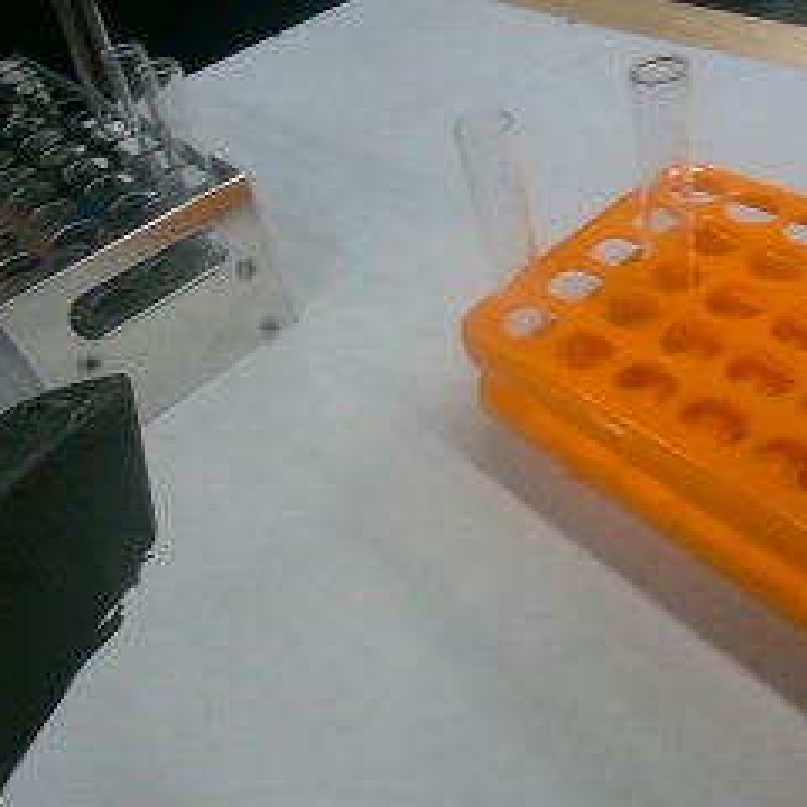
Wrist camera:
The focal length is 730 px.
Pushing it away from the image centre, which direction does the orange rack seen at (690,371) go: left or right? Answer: right
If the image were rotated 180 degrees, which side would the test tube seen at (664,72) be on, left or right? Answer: left
